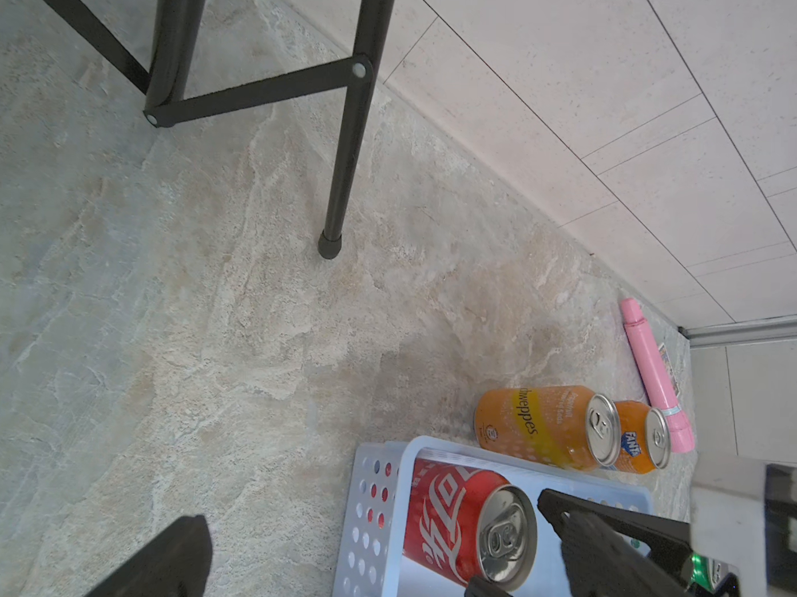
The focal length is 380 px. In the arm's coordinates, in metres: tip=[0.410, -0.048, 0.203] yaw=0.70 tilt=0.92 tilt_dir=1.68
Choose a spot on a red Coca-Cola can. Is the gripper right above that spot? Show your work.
Red Coca-Cola can: pixel (471, 532)
Going straight down, the gripper lands at: (212, 462)
Offset right in the image ≈ 0.111 m
Offset up in the image ≈ -0.033 m
Image right, in the arm's axes = (cos(yaw), sin(yaw)) = (cos(0.70), sin(0.70)) = (0.765, 0.644)
Image up, in the arm's axes = (-sin(yaw), cos(yaw)) = (-0.644, 0.765)
Move = offset right × image right + offset up × image up = 0.111 × (0.765, 0.644) + (-0.033) × (-0.644, 0.765) = (0.106, 0.046) m
Target = tip + move = (0.410, -0.048) + (0.106, 0.046) = (0.516, -0.002) m
Length of the move = √(0.106² + 0.046²) = 0.116 m
Lined up (within 0.02 m)? 0.116 ≥ 0.02, so no
